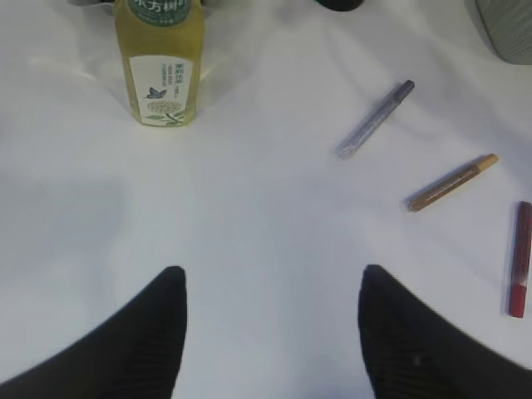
Gripper-to-bottle at (160, 61) alignment offset, please.

left 7.8 cm and up 5.1 cm

Quick sanity check: is the glue pens at (451, 182) closer than 90 cm to the end effector tips? Yes or no?

yes

find the forward offset of the bottle at (160, 61) from the fingertips along the approach axis

19.8 cm

